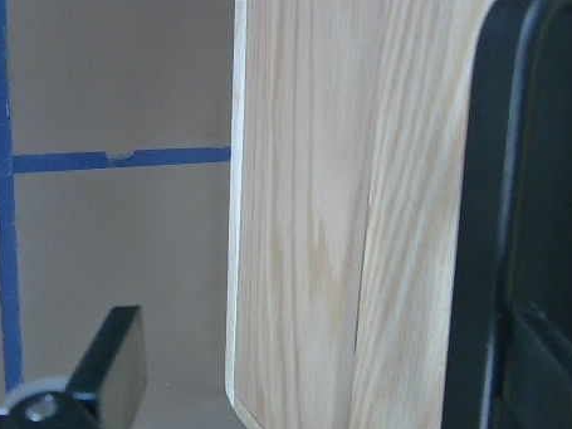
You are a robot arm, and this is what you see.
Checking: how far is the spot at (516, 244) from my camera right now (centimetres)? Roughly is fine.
Somewhere near 14 cm.

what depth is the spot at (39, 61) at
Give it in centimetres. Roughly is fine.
Estimated at 30 cm.

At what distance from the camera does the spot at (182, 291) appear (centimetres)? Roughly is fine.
38 cm, roughly.

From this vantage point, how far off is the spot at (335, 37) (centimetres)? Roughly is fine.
That's 25 cm.

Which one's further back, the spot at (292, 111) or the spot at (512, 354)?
The spot at (292, 111), it's more distant.

